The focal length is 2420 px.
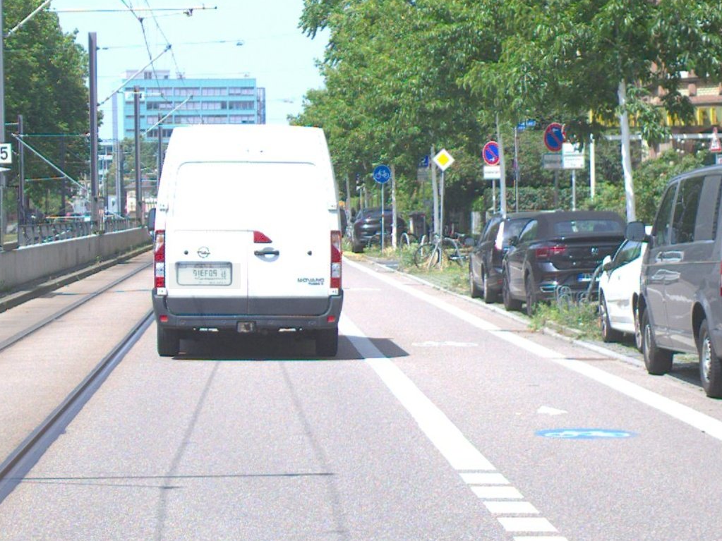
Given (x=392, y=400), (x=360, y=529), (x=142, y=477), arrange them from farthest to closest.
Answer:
(x=392, y=400) > (x=142, y=477) > (x=360, y=529)

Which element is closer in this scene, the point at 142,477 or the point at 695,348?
the point at 142,477

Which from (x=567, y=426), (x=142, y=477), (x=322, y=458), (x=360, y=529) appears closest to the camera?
(x=360, y=529)

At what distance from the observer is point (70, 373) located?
2401cm

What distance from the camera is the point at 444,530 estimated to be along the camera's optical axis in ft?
40.2

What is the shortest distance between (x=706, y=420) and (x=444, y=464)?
153 inches

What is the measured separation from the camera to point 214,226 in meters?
25.1

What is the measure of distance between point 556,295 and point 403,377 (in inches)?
455

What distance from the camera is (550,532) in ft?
40.1

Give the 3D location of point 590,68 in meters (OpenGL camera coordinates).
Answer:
(3.03, 2.66, -32.02)

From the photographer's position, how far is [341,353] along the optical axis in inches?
1010

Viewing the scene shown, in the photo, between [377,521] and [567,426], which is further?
[567,426]

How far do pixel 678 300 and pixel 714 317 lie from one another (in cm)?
179

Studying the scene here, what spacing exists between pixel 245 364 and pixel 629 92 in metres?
9.49

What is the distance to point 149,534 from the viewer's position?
1195 centimetres

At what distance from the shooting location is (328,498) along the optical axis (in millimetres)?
13531

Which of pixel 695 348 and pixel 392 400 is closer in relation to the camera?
pixel 392 400

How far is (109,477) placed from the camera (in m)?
14.6

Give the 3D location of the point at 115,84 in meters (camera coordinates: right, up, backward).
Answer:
(-7.72, 5.83, -75.84)

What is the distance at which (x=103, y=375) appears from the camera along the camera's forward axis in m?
23.8

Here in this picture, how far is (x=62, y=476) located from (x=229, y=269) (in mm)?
10477

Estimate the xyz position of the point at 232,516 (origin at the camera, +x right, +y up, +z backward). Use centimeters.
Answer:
(-67, -129, -1270)

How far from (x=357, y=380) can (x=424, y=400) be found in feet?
9.10
